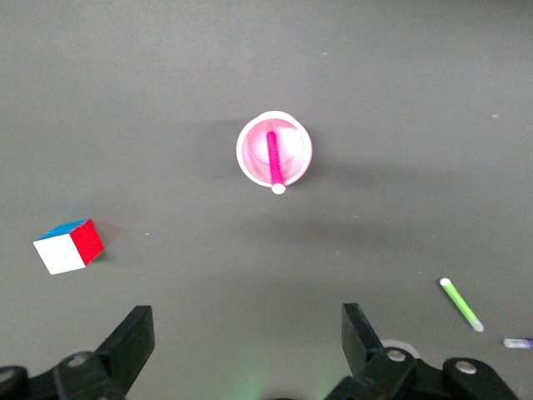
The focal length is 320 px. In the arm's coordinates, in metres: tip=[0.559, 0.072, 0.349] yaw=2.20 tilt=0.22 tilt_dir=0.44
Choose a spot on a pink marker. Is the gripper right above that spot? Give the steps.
Pink marker: pixel (276, 177)
Going straight down, the gripper lands at: (271, 174)
Offset right in the image ≈ 0.010 m
Offset up in the image ≈ 0.020 m
Image right, in the arm's axes = (cos(yaw), sin(yaw)) = (cos(2.20), sin(2.20)) = (-0.589, 0.808)
Image up, in the arm's axes = (-sin(yaw), cos(yaw)) = (-0.808, -0.589)
Move = offset right × image right + offset up × image up = 0.010 × (-0.589, 0.808) + 0.020 × (-0.808, -0.589) = (-0.022, -0.004) m
Target = tip + move = (0.559, 0.072) + (-0.022, -0.004) = (0.537, 0.068) m
Length of the move = √((-0.022)² + (-0.004)²) = 0.022 m
Lined up (within 0.02 m)? 0.022 ≥ 0.02, so no
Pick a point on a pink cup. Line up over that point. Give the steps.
Pink cup: pixel (275, 160)
Going straight down, the gripper lands at: (271, 174)
Offset right in the image ≈ 0.008 m
Offset up in the image ≈ 0.036 m
Image right, in the arm's axes = (cos(yaw), sin(yaw)) = (cos(2.20), sin(2.20)) = (-0.589, 0.808)
Image up, in the arm's axes = (-sin(yaw), cos(yaw)) = (-0.808, -0.589)
Move = offset right × image right + offset up × image up = 0.008 × (-0.589, 0.808) + 0.036 × (-0.808, -0.589) = (-0.034, -0.015) m
Target = tip + move = (0.559, 0.072) + (-0.034, -0.015) = (0.525, 0.057) m
Length of the move = √((-0.034)² + (-0.015)²) = 0.037 m
Lined up already (within 0.02 m)? 0.037 ≥ 0.02, so no
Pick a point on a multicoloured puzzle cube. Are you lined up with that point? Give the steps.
Multicoloured puzzle cube: pixel (67, 249)
Going straight down, the gripper lands at: (271, 174)
Offset right in the image ≈ -0.313 m
Offset up in the image ≈ -0.101 m
Image right, in the arm's axes = (cos(yaw), sin(yaw)) = (cos(2.20), sin(2.20)) = (-0.589, 0.808)
Image up, in the arm's axes = (-sin(yaw), cos(yaw)) = (-0.808, -0.589)
Move = offset right × image right + offset up × image up = -0.313 × (-0.589, 0.808) + (-0.101) × (-0.808, -0.589) = (0.266, -0.193) m
Target = tip + move = (0.559, 0.072) + (0.266, -0.193) = (0.825, -0.121) m
Length of the move = √(0.266² + (-0.193)²) = 0.329 m
Lined up (within 0.02 m)? 0.329 ≥ 0.02, so no
